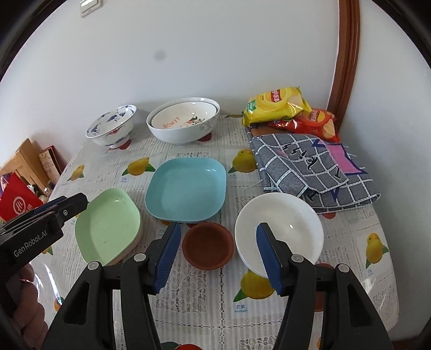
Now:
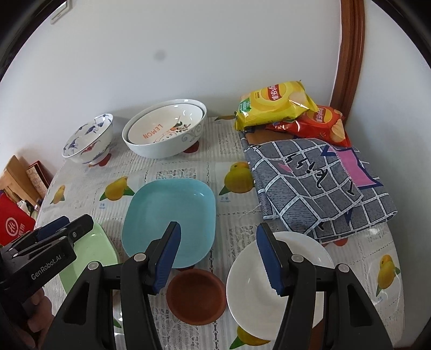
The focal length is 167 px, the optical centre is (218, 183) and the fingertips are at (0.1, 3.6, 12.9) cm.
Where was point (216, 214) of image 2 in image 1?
[226, 185]
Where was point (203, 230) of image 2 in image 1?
[214, 196]
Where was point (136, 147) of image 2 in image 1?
[158, 131]
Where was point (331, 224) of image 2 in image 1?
[319, 197]
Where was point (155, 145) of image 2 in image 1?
[175, 131]
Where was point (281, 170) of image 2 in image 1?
[278, 154]
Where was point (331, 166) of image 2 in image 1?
[320, 155]
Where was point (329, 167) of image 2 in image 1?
[319, 155]
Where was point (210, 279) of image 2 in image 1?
[220, 230]
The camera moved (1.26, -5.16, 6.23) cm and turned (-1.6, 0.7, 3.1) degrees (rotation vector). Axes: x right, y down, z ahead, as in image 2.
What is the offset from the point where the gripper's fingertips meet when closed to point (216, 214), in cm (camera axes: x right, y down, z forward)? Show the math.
Match in image 1: (226, 185)
Lens distortion: small
Without the rotation = (226, 185) rotated by (1.6, -0.7, -3.1) degrees = (224, 180)
Disparity in y = 180 - 214 = -34 px
Pixels from centre = 180 - 183 = -3 px
Depth = (focal length * move down - pixels from centre * move ahead) / disparity = (167 * (-5.16) - (-3) * 6.23) / (-34) = (-861.72 - (-18.69)) / (-34) = -843.03 / (-34) = 24.8 cm
Right of the camera = (x - centre x) * depth / focal length = (216 - 218) * 24.8 / 167 = -0.3 cm
Down from the camera = (y - centre y) * depth / focal length = (214 - 183) * 24.8 / 167 = 4.6 cm
Offset = (right, down, depth) - fingertips = (-0.3, 4.6, 24.8) - (0.1, 3.6, 12.9) = (-0.4, 1.0, 11.9) cm
Would closing now pinch that exact spot? no
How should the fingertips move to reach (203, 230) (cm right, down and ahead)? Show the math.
Match in image 1: (214, 196)
Lens distortion: small
Without the rotation = (214, 196) rotated by (1.6, -0.7, -3.1) degrees = (213, 192)
Disparity in y = 192 - 230 = -38 px
Pixels from centre = 192 - 183 = 9 px
Depth = (focal length * move down - pixels from centre * move ahead) / disparity = (167 * (-5.16) - 9 * 6.23) / (-38) = (-861.72 - 56.07) / (-38) = -917.79 / (-38) = 24.2 cm
Right of the camera ≈ -2.3 cm
Down from the camera ≈ 6.9 cm
Offset = (right, down, depth) - fingertips = (-2.3, 6.9, 24.2) - (0.1, 3.6, 12.9) = (-2.4, 3.3, 11.3) cm
Would closing now pinch that exact spot? no
